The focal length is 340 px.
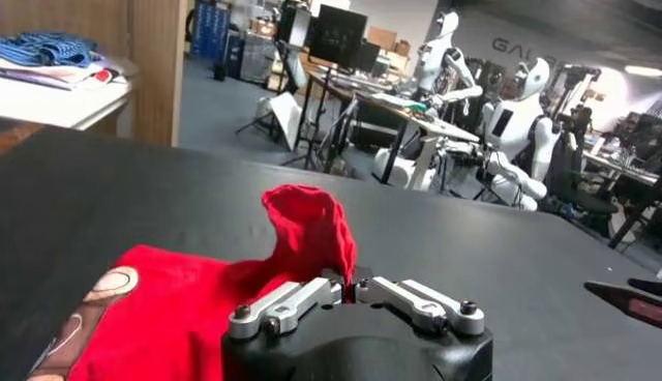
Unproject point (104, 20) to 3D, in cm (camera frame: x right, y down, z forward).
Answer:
(-77.7, -58.9, 115.7)

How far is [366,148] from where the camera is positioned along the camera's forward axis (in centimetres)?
416.2

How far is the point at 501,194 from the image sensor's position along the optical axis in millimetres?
2028

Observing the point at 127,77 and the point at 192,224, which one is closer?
the point at 192,224

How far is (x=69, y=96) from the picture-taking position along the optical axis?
0.712m

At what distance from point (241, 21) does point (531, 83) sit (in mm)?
5869

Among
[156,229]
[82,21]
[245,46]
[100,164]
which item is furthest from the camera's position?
[245,46]

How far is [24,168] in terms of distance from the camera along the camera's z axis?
422 mm

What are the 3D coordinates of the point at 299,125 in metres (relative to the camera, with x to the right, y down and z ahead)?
(-0.316, -0.660, 3.404)

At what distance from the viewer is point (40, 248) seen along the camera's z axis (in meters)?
0.313

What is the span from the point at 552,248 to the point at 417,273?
38.8 cm

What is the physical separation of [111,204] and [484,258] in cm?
54.1

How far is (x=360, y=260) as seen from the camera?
17.61 inches

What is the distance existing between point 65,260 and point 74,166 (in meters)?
0.206

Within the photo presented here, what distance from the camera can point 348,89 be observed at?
2475 mm

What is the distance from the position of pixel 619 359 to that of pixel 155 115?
3.863ft

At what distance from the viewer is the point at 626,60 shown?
5283 millimetres

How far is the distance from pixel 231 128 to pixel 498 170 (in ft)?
8.398

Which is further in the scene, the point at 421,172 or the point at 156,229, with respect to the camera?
the point at 421,172

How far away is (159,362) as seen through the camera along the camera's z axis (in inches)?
9.19

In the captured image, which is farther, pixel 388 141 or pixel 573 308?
pixel 388 141

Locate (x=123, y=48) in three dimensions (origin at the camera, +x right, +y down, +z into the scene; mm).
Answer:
(-750, -519, 1218)

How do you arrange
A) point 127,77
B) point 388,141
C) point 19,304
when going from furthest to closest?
point 388,141
point 127,77
point 19,304
